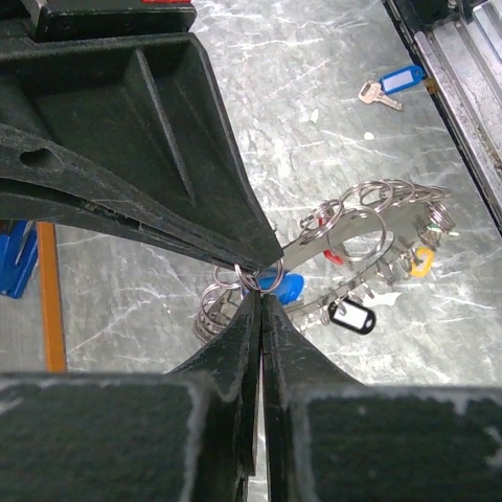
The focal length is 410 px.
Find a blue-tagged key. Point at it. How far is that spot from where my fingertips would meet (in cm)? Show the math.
Where the fingertips would meet: at (270, 305), depth: about 14.9 cm
Blue-tagged key: at (410, 75), depth: about 43.9 cm
Forward = object depth - fingertip depth = 43.9 - 14.9 = 29.0 cm
Right of the fingertips: about 15.4 cm
Down from the fingertips: about -21.1 cm
Distance = sqrt(forward^2 + right^2 + down^2) = sqrt(29.0^2 + 15.4^2 + (-21.1)^2) = 39.0 cm
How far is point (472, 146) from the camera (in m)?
0.400
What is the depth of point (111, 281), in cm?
53.8
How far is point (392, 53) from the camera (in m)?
0.457
